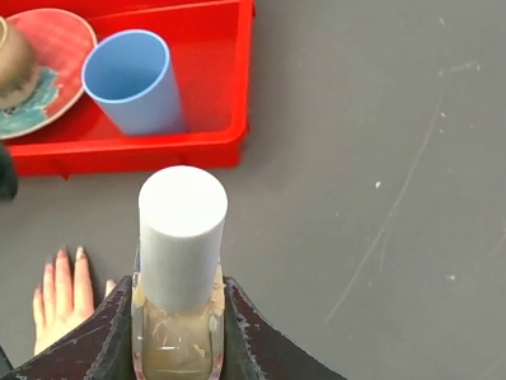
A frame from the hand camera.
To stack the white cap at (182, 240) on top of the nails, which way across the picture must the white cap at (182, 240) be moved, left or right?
Left
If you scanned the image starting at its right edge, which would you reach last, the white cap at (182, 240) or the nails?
The nails
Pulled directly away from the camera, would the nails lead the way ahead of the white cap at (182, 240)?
Yes
